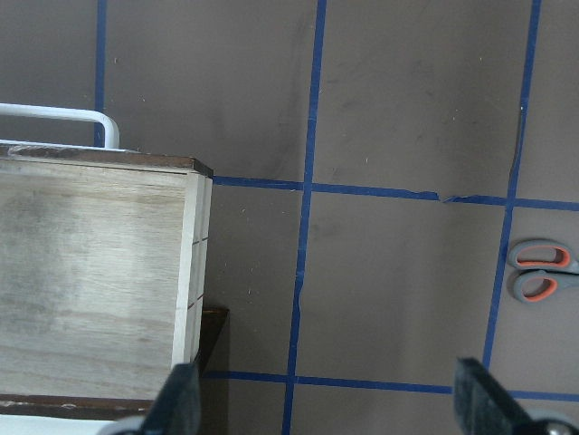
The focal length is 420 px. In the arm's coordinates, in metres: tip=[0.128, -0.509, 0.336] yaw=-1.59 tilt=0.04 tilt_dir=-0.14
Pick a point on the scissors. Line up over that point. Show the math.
Scissors: pixel (555, 274)
Going straight down, the gripper lands at: (302, 248)
Gap right in the image: about 0.298 m
Gap up in the image: about -0.037 m
Image right, in the arm's axes = (cos(yaw), sin(yaw)) = (cos(-1.59), sin(-1.59)) = (-0.019, -1.000)
Image up, in the arm's axes = (-sin(yaw), cos(yaw)) = (1.000, -0.019)
Move = gap right * image right + gap up * image up = 0.298 * (-0.019, -1.000) + (-0.037) * (1.000, -0.019) = (-0.043, -0.297) m
Target = tip + move = (0.128, -0.509) + (-0.043, -0.297) = (0.085, -0.806) m
Distance to move = sqrt((-0.043)^2 + (-0.297)^2) = 0.300 m
Lined up to begin with (within 0.02 m)? 0.300 >= 0.02, so no
